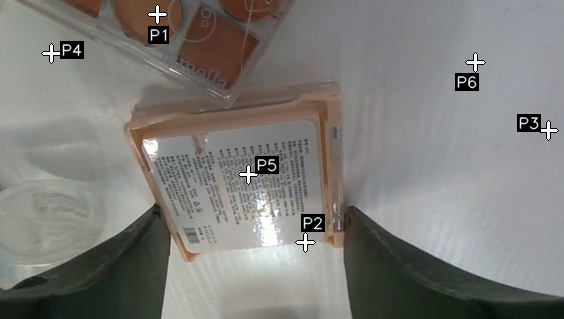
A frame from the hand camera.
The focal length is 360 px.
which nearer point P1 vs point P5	point P1
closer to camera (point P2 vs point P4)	point P4
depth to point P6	11 cm
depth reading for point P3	13 cm
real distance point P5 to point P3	11 cm
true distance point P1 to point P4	4 cm
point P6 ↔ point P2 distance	8 cm
